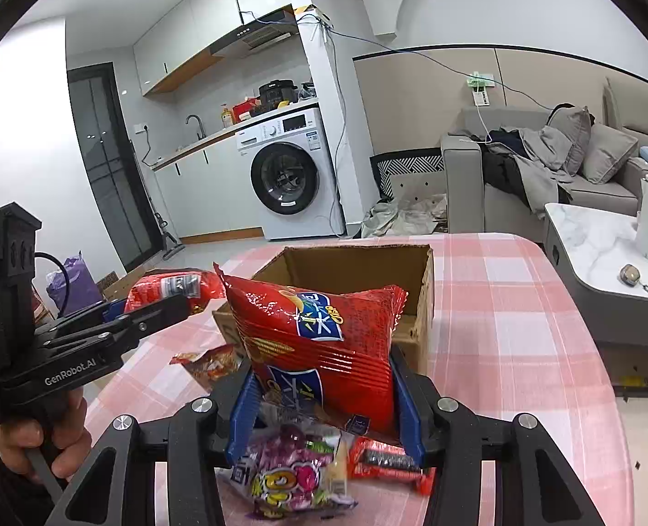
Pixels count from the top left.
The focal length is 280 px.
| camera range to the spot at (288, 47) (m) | 2.0 |
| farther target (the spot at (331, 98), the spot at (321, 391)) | spot at (331, 98) |
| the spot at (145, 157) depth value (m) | 2.5 |
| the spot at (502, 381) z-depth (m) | 0.2 |
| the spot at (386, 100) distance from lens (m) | 1.9 |
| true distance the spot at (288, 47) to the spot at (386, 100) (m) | 1.0 |
